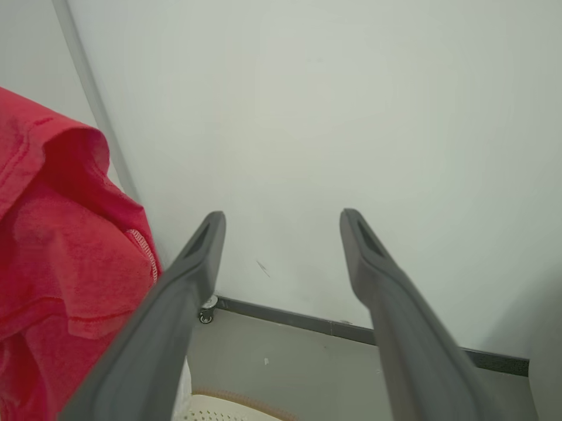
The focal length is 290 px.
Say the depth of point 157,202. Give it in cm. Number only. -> 75.0
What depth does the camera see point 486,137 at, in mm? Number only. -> 407
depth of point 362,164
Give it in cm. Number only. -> 49.6
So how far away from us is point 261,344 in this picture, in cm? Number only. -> 72.2
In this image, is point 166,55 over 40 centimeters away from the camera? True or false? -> True.
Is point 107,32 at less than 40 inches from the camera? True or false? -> True.
